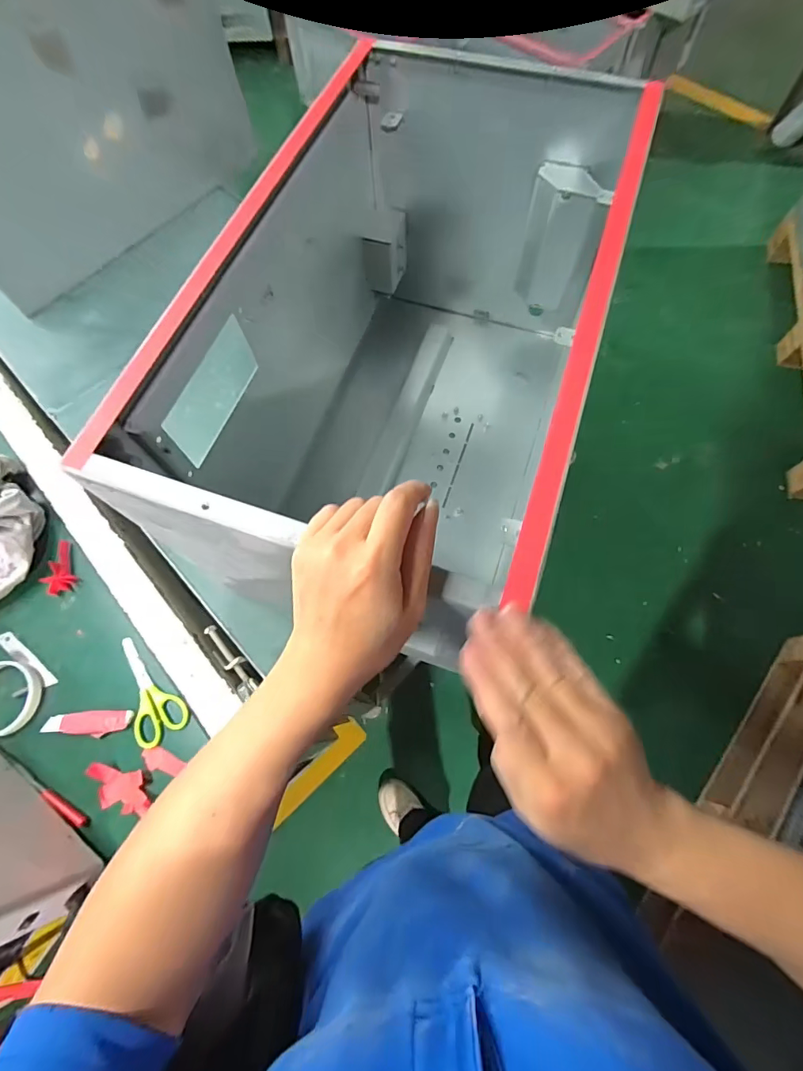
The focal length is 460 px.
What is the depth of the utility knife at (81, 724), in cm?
53.0
